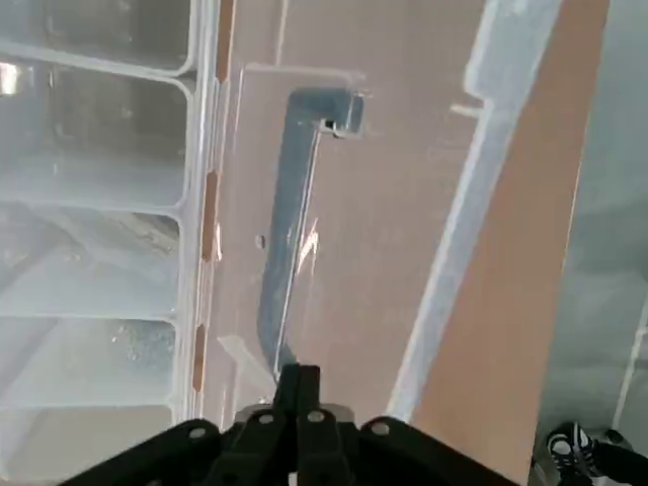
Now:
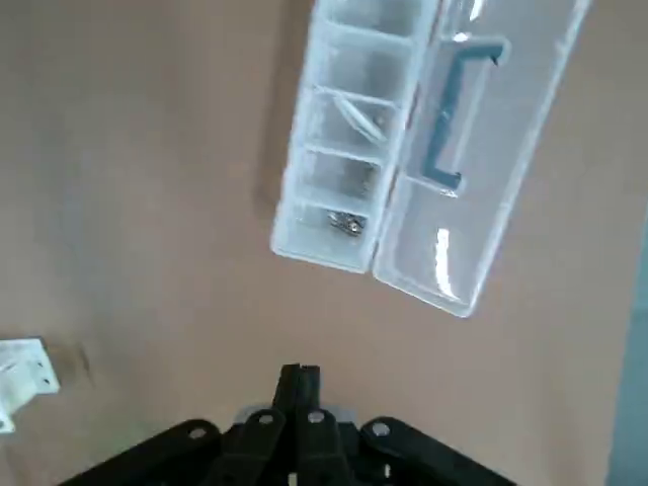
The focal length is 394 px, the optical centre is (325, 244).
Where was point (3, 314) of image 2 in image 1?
out of view
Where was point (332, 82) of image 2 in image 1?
[61, 132]
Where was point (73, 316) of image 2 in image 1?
out of view
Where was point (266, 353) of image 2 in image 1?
out of view
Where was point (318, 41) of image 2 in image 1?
out of view
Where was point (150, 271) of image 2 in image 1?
out of view
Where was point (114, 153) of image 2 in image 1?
out of view
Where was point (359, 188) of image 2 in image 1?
hidden
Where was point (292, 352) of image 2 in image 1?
out of view
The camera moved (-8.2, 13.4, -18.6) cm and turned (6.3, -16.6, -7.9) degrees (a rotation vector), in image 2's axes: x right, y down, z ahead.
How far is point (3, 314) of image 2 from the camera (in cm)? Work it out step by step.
In image 1: out of view, so can't triangulate
Estimated depth: about 62.7 cm
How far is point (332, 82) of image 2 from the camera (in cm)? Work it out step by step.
In image 1: (61, 132)
Lens distortion: small
With the camera's turn undone = (61, 132) rotated by (-6.3, 16.6, 7.9) degrees = (219, 166)
Parallax in x = 219 - 332 = -113 px
Pixels from centre = 219 - 325 = -106 px
Depth = (focal length * move right - pixels from centre * move ahead) / parallax = (394 * (-8.2) - (-106) * (-18.6)) / (-113) = (-3230.8 - 1971.6) / (-113) = -5202.4 / (-113) = 46.0 cm
